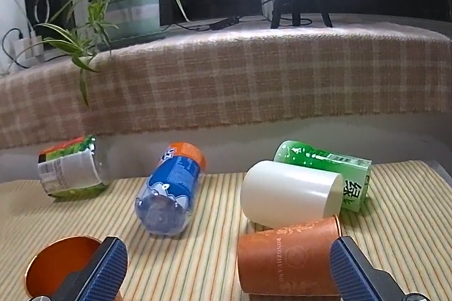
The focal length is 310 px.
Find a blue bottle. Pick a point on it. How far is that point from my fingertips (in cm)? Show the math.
Where the fingertips would meet: pixel (231, 242), depth: about 12.9 cm
Blue bottle: pixel (164, 203), depth: about 31.7 cm
Ahead = object depth - fingertip depth = 31.7 - 12.9 = 18.8 cm
Right of the fingertips: about -7.0 cm
Down from the fingertips: about 1.2 cm
Straight-line distance = sqrt(ahead^2 + right^2 + down^2) = sqrt(18.8^2 + (-7.0)^2 + 1.2^2) = 20.1 cm
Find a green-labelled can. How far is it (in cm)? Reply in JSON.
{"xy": [73, 169], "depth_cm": 40.1}
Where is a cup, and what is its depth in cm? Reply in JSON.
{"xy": [288, 261], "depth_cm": 22.5}
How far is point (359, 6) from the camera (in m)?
1.069
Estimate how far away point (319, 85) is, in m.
0.436
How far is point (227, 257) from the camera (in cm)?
30.6
